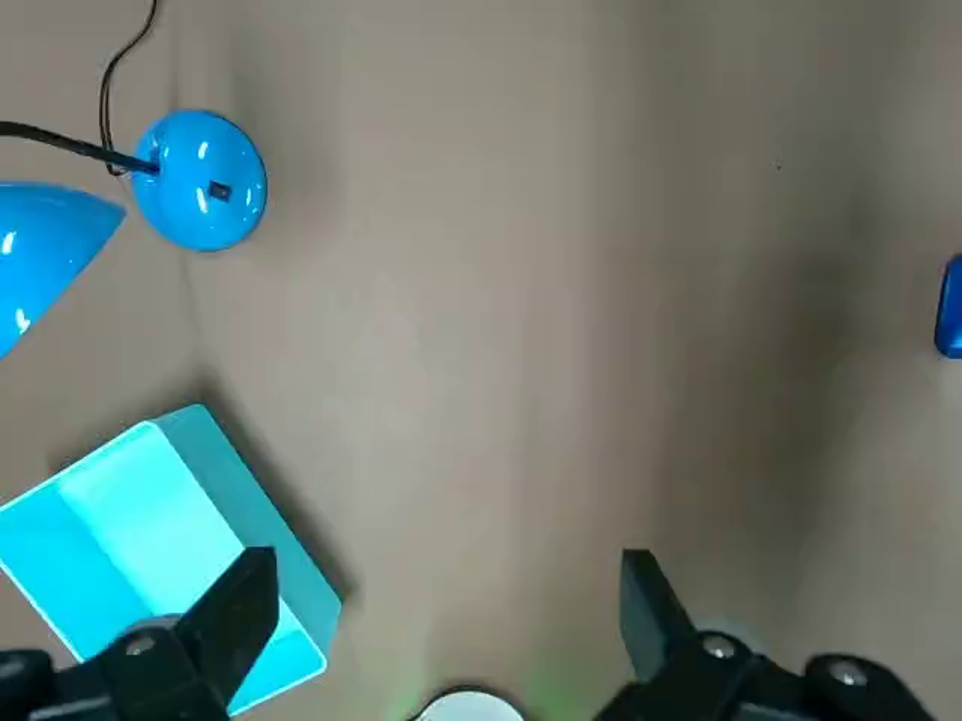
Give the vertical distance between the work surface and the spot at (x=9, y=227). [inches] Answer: 13.4
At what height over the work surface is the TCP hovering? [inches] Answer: 19.2
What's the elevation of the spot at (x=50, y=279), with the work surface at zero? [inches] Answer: 13.4
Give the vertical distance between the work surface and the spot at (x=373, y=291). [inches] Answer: 0.0
